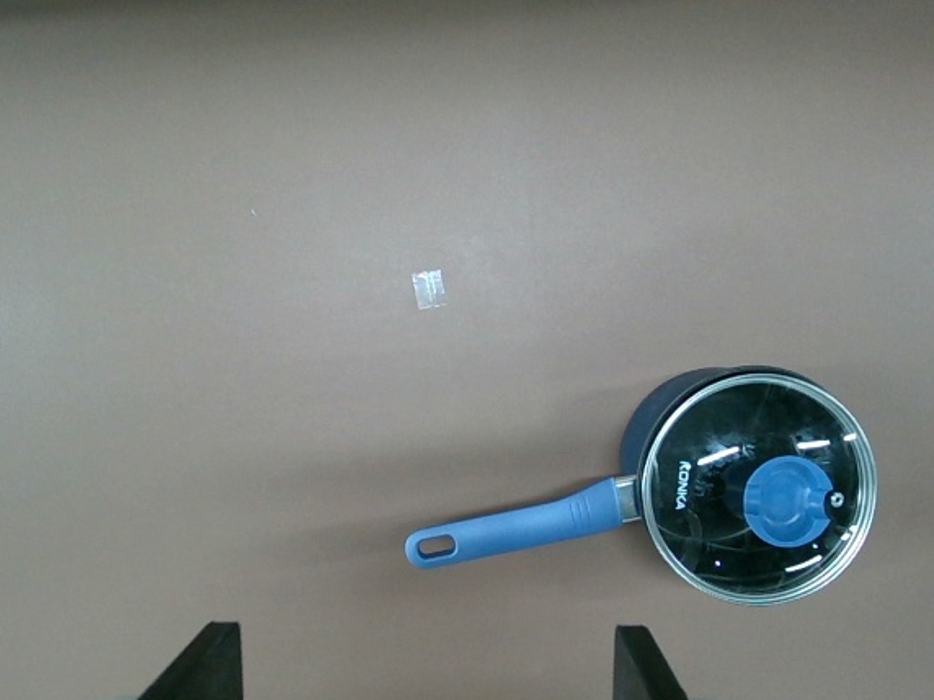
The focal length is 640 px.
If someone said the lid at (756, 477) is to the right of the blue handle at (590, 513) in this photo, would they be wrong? no
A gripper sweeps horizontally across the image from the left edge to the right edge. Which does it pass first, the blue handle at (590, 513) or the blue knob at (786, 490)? the blue handle
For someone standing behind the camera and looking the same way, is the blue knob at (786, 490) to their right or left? right
